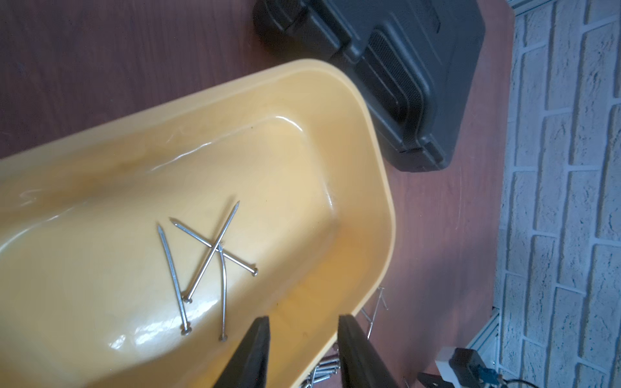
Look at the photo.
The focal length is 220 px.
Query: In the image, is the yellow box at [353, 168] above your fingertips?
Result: Yes
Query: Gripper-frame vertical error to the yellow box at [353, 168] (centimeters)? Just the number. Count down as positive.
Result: -2.7
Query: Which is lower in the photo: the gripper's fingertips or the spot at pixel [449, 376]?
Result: The spot at pixel [449, 376]
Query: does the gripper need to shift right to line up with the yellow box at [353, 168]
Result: Yes
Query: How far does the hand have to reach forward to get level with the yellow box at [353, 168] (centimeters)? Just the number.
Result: 11.3
